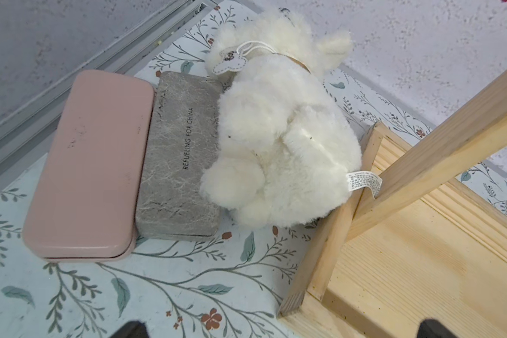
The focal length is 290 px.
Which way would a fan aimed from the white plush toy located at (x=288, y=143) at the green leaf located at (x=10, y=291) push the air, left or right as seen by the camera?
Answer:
left
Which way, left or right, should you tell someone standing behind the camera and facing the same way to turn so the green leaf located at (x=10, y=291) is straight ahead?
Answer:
left
